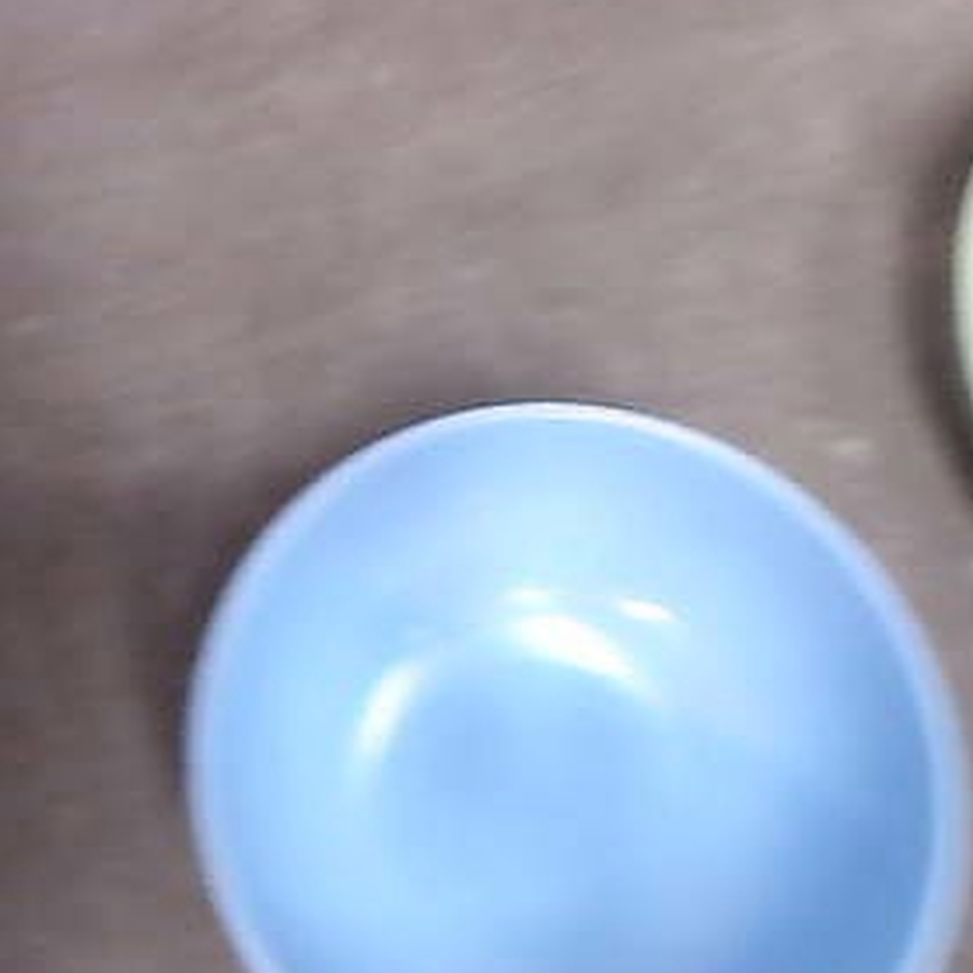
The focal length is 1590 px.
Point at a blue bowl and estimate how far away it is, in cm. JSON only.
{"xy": [579, 750], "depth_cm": 32.3}
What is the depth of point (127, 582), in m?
0.313
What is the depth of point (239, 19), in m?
0.358
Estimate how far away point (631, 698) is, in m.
0.328
